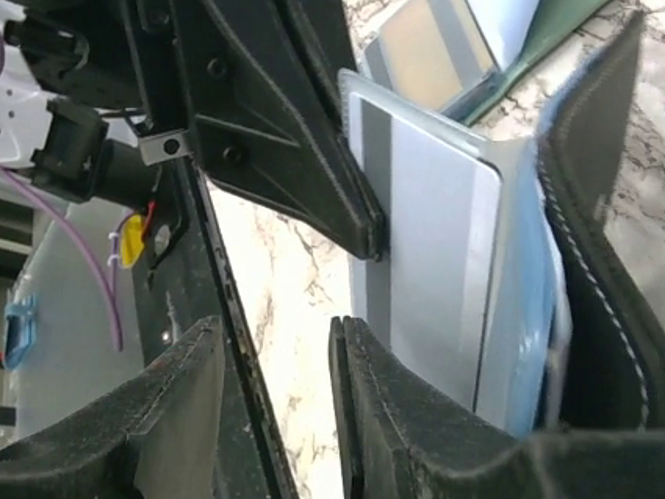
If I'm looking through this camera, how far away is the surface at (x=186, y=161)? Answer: 59.5 cm
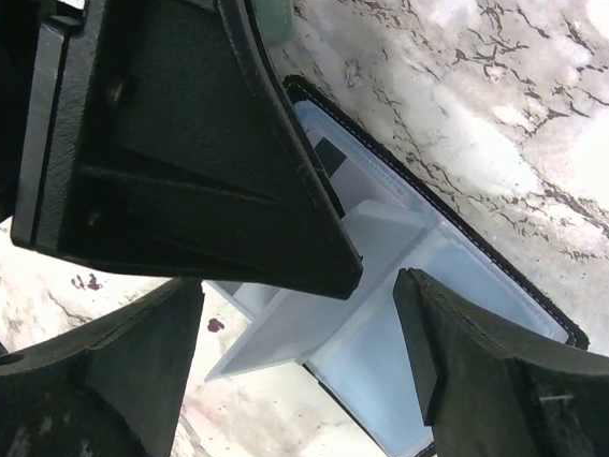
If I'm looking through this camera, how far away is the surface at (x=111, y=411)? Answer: 8.7 cm
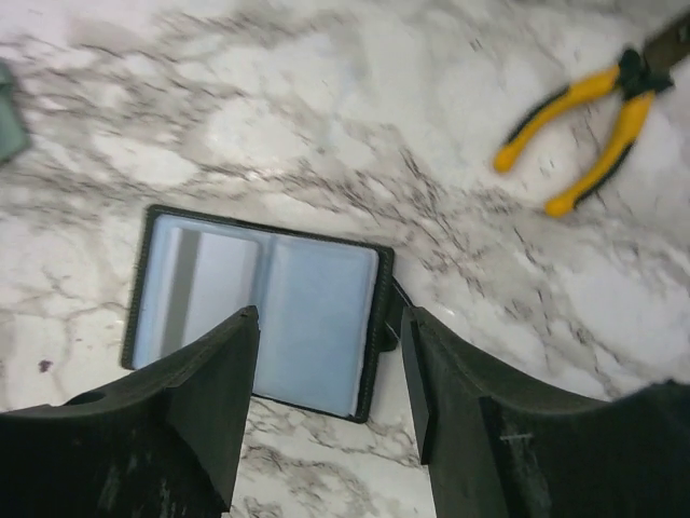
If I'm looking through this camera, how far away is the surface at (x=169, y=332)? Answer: 25.3 cm
